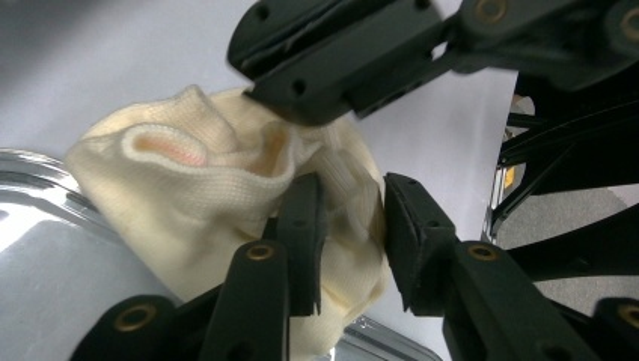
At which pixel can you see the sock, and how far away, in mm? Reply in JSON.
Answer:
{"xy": [174, 203], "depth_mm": 71}

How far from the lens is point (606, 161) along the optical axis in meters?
0.986

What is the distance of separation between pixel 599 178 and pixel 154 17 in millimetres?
1272

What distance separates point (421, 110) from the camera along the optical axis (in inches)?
7.00

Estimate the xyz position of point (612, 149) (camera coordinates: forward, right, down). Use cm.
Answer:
(97.9, 88.4, -9.5)

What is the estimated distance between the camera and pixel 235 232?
0.080 metres

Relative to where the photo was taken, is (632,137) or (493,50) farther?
(632,137)

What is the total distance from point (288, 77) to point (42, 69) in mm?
85

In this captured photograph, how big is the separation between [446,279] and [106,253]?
3.61 inches

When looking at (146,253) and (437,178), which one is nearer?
(146,253)

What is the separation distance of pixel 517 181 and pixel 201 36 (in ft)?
4.491

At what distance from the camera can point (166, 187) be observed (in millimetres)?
69

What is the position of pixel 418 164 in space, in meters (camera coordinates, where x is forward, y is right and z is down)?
(0.167, 0.050, -0.008)

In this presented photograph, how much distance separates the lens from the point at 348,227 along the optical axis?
92mm

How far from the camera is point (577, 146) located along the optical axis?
1050mm

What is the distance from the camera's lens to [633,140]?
3.109 feet

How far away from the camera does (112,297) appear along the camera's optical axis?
0.302 feet
